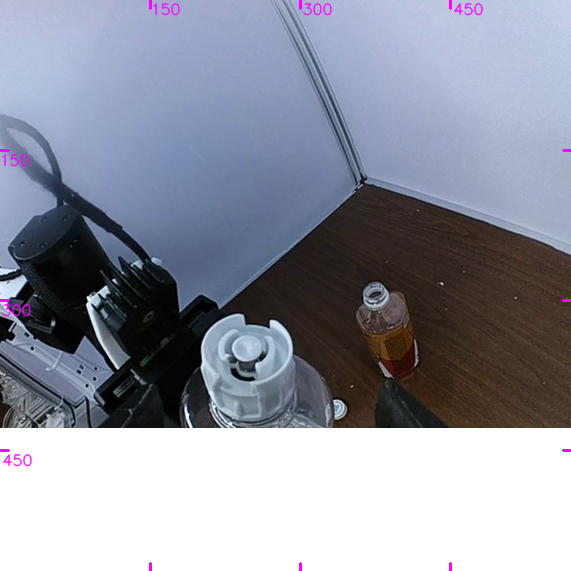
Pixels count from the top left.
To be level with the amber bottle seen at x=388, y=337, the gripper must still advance 223 millimetres.
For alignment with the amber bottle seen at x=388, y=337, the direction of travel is right.
